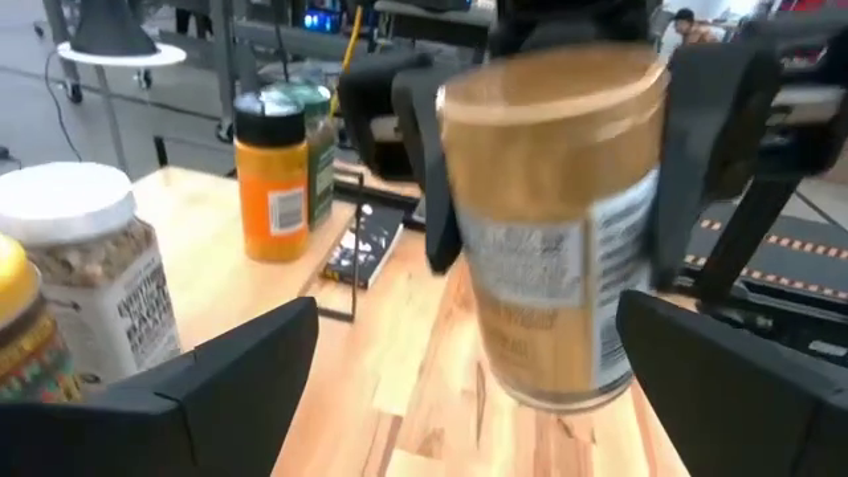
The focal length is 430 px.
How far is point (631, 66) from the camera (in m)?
0.11
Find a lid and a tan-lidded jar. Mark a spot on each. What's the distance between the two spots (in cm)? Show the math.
Lid: pixel (66, 199), depth: about 15.9 cm
Tan-lidded jar: pixel (551, 114), depth: about 9.6 cm
Difference across the image: about 16.3 cm
Depth difference = 15.9 - 9.6 = 6.3 cm
Straight-line distance = sqrt(difference across the image^2 + depth difference^2) = sqrt(16.3^2 + 6.3^2) = 17.5 cm
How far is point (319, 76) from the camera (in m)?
2.35
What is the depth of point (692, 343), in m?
0.08
